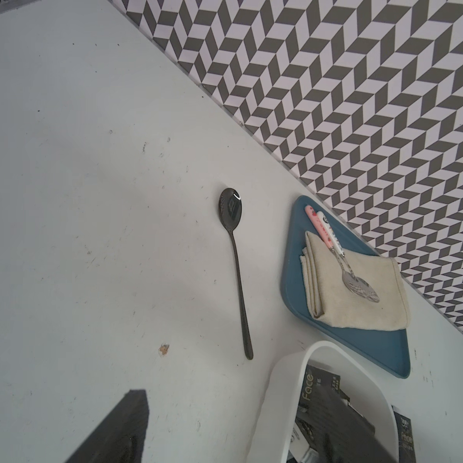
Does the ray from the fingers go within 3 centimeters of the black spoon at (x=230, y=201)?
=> no
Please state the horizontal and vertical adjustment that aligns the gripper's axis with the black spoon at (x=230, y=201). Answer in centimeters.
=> To line the gripper up with the black spoon at (x=230, y=201) in its own frame, it should move 2.7 centimeters right and 3.0 centimeters down.
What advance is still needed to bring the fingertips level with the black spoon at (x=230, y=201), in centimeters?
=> Depth-wise, along the approach, the black spoon at (x=230, y=201) lies in front of the fingers by 29.3 centimeters.
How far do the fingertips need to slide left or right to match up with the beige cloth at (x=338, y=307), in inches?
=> Lining my fingers up with the beige cloth at (x=338, y=307) takes a sideways move of 7.6 inches right.
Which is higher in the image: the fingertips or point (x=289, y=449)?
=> In the image, the fingertips appear higher than point (x=289, y=449).
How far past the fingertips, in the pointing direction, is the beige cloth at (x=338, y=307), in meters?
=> The gripper's remaining advance to be level with the beige cloth at (x=338, y=307) is 0.250 meters.
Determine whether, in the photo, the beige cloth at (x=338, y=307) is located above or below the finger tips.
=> The beige cloth at (x=338, y=307) appears above the finger tips in the photo.
